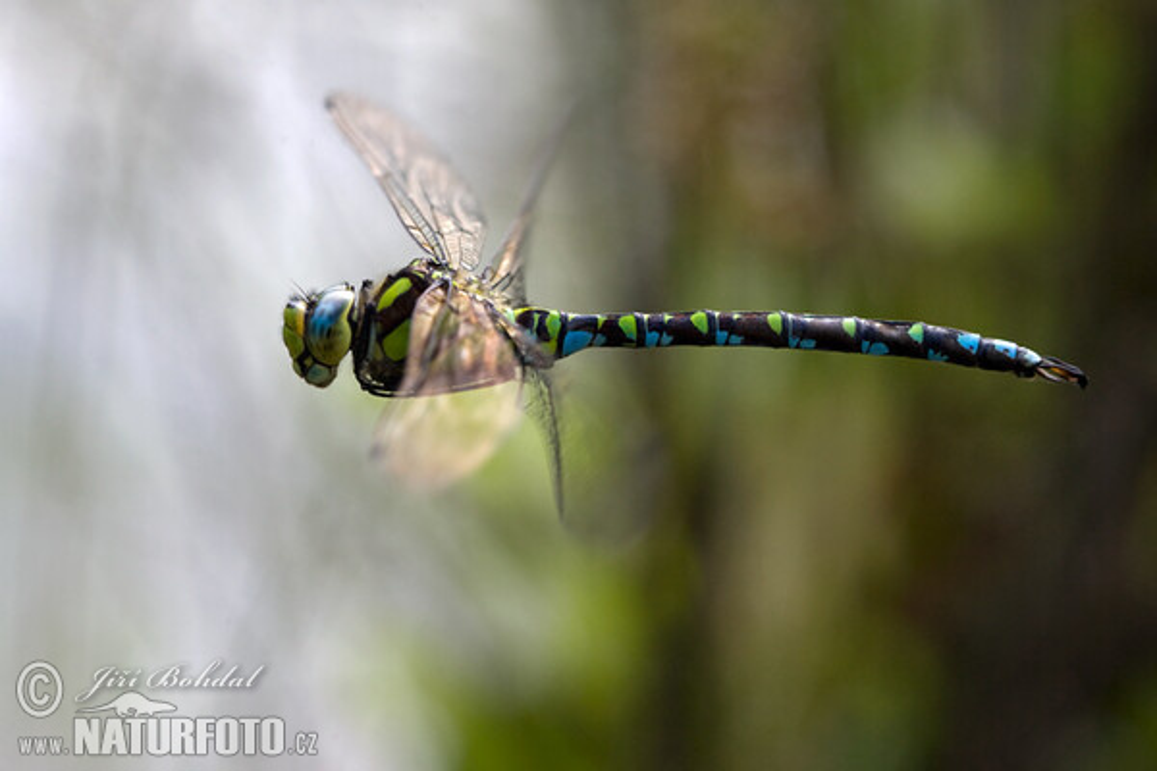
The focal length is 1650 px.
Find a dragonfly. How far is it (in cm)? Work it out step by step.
Position in the image: (519, 336)
Edge pixels: (294, 295), (1086, 382)
Span in pixels = √((1086 − 294)² + (382 − 295)²) = 797 px
True span ≈ 7.0 cm
Distance from the camera = focal length × true span / span in pixels = 1650 × 7.0 / 797 = 14.5 cm
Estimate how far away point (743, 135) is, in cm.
20.1
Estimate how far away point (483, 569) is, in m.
0.20
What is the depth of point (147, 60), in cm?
18.5
